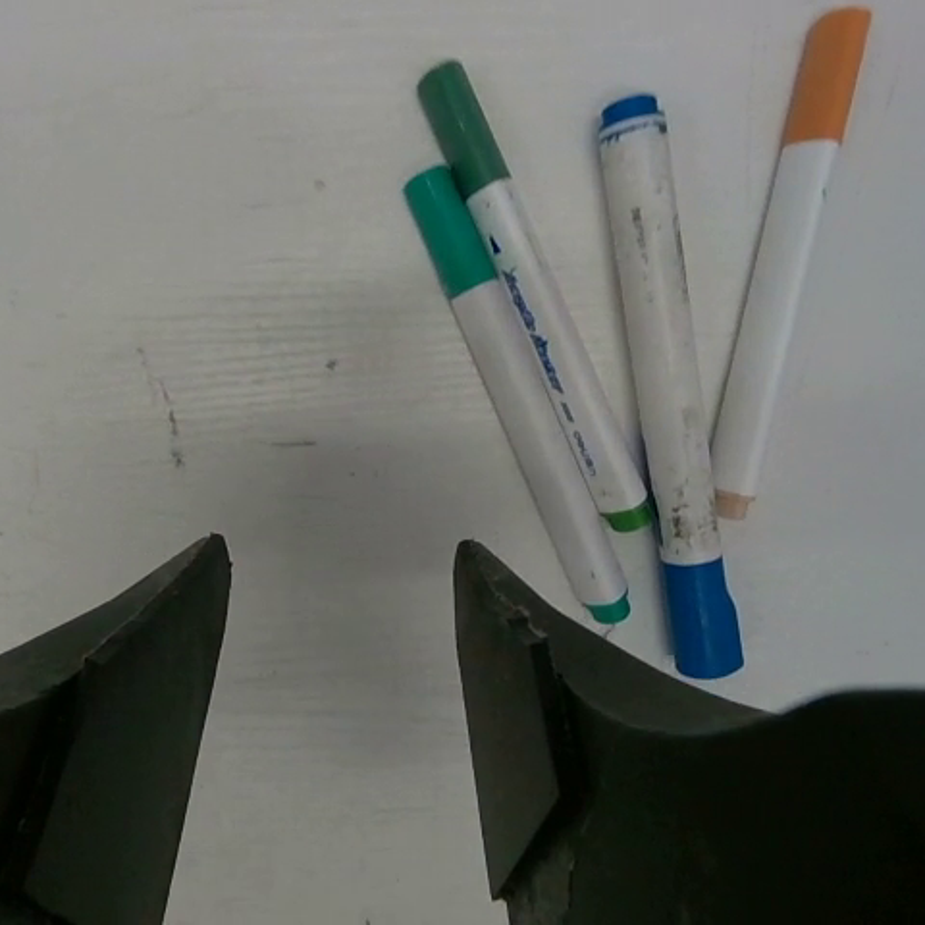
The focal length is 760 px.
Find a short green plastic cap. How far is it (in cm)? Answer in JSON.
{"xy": [444, 91], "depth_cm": 18.0}
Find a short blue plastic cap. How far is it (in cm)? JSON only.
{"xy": [702, 611], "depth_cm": 19.0}
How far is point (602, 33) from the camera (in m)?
0.184
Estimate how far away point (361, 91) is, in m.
0.186
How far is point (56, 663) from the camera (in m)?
0.085
